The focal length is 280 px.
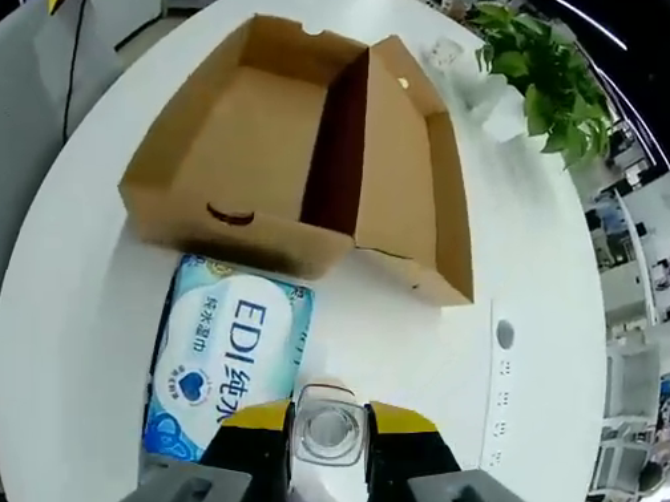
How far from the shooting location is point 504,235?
0.39m

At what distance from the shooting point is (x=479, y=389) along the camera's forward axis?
0.890ft

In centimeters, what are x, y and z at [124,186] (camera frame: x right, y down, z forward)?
(-12.3, -4.1, 12.8)

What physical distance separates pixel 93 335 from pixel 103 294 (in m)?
0.04

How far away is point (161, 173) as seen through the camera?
18.8 cm

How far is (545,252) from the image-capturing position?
43.6 cm

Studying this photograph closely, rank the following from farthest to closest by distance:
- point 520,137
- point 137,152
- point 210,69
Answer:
point 520,137
point 210,69
point 137,152

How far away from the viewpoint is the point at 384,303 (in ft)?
0.87

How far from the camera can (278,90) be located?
0.32 metres

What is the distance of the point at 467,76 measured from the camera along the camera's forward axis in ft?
2.04

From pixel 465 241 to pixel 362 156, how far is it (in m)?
0.16

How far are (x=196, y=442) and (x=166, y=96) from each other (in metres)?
0.36

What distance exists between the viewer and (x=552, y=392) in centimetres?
32.5

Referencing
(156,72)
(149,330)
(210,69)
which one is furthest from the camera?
(156,72)

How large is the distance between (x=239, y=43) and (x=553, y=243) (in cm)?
65.5

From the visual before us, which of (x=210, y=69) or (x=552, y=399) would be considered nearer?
(x=210, y=69)

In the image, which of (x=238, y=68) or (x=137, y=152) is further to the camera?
(x=238, y=68)

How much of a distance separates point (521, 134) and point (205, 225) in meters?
0.82

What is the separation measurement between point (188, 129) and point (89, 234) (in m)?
0.13

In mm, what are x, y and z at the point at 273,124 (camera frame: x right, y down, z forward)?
(-70, -147, 294)

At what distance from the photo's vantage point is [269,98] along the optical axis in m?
0.31

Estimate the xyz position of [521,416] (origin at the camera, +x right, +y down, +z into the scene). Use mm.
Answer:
(271, 230, 284)

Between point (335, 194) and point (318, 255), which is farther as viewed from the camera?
point (335, 194)
